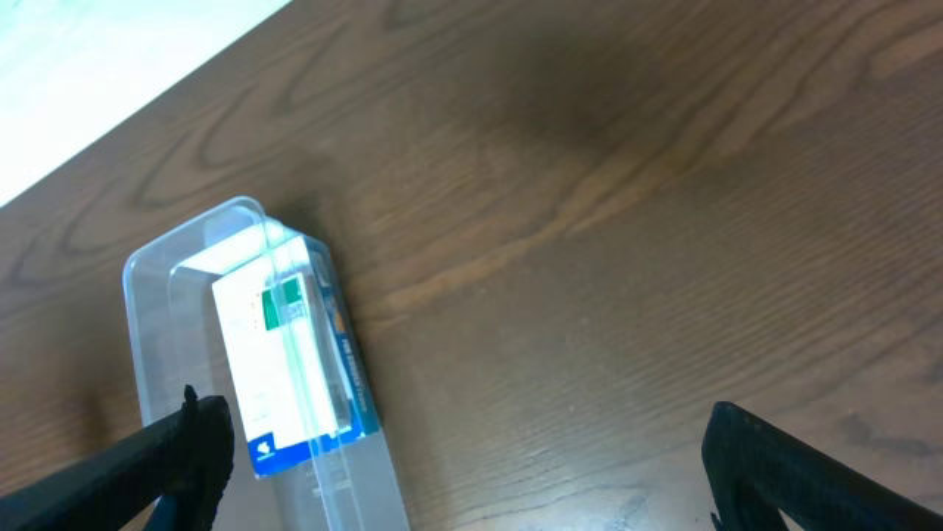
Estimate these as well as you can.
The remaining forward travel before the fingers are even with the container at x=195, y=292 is 288 millimetres.
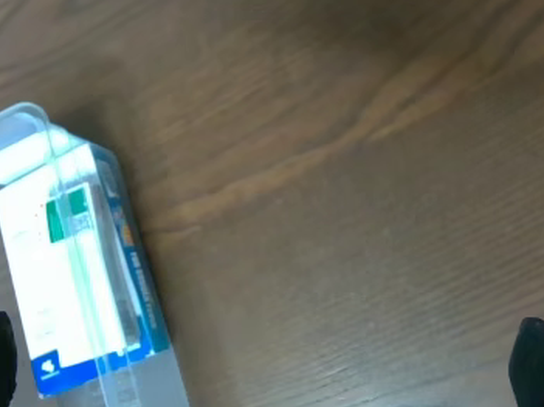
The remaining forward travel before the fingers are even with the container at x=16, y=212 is 279 millimetres.
